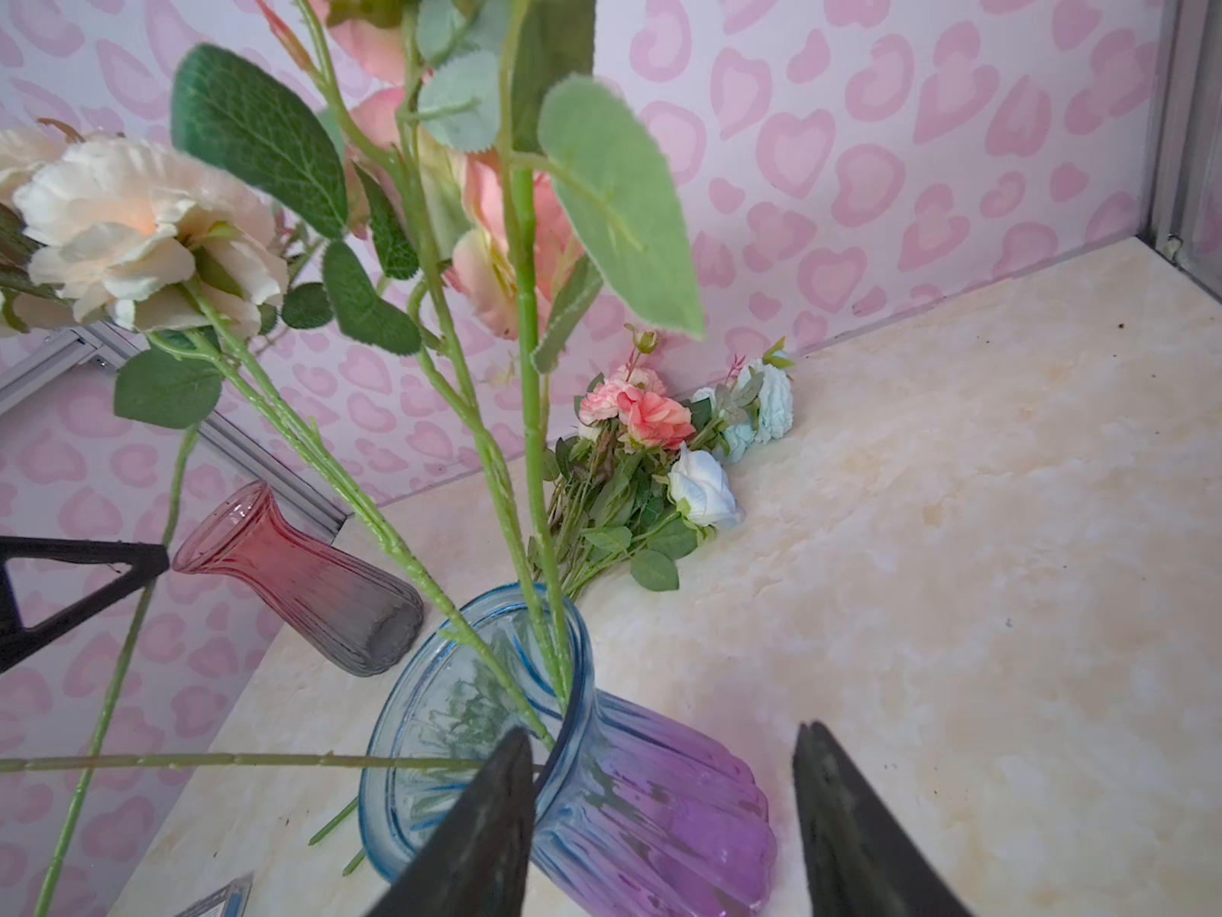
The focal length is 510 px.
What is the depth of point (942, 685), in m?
0.32
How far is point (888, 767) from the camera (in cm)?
30.6
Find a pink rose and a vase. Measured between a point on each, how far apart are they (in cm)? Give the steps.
Pink rose: pixel (657, 418), depth ≈ 49.3 cm
Vase: pixel (652, 835), depth ≈ 22.3 cm
Offset across the image ≈ 19.1 cm
Depth offset = 49.3 − 22.3 = 27.0 cm
Total distance = √(offset across the image² + depth offset²) = √(19.1² + 27.0²) = 33.1 cm
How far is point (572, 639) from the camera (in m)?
0.19
